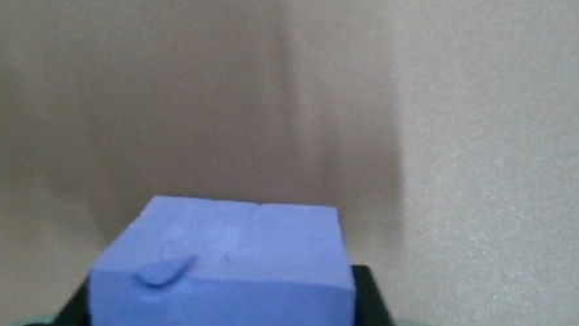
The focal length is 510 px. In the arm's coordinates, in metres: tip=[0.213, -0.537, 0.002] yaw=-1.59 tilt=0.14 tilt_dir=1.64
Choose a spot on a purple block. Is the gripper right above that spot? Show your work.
Purple block: at (223, 301)
Spot straight below the gripper: (239, 289)
Offset right in the picture ≈ 0.008 m, ignoring height (the point only appears left of the landing spot because of the viewpoint)
Offset up in the picture ≈ 0.027 m, ignoring height (the point only appears below the landing spot because of the viewpoint)
Picture right, in the arm's axes = (cos(yaw), sin(yaw)) = (cos(-1.59), sin(-1.59)) = (-0.019, -1.000)
Picture up, in the arm's axes = (-sin(yaw), cos(yaw)) = (1.000, -0.019)
Move = offset right × picture right + offset up × picture up = 0.008 × (-0.019, -1.000) + 0.027 × (1.000, -0.019) = (0.027, -0.009) m
New position = tip + move = (0.213, -0.537) + (0.027, -0.009) = (0.240, -0.546) m
Length of the move = √(0.027² + (-0.009)²) = 0.028 m
Lined up (within 0.02 m)? 0.028 ≥ 0.02, so no
